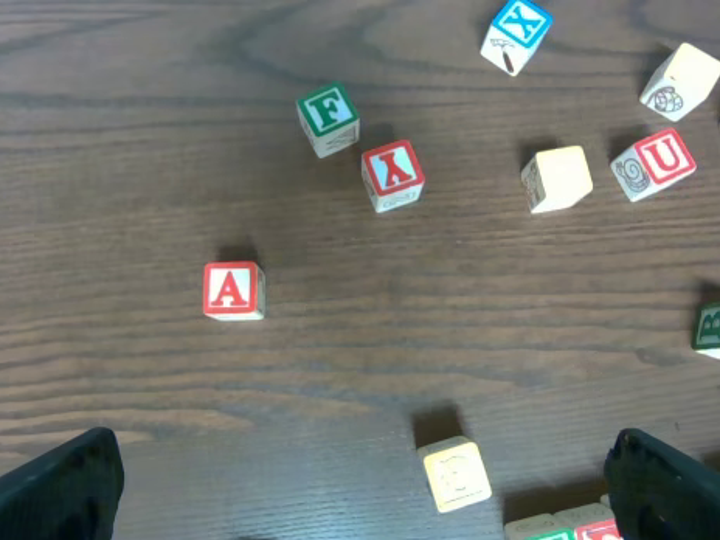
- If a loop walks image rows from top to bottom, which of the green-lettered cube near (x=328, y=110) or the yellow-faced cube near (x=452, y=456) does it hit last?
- the yellow-faced cube
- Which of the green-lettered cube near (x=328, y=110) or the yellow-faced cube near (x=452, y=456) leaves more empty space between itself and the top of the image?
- the yellow-faced cube
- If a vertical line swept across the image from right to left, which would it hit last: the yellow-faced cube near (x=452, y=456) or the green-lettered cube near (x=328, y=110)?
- the green-lettered cube
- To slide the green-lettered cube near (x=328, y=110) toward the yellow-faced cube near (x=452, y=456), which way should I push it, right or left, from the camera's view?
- right
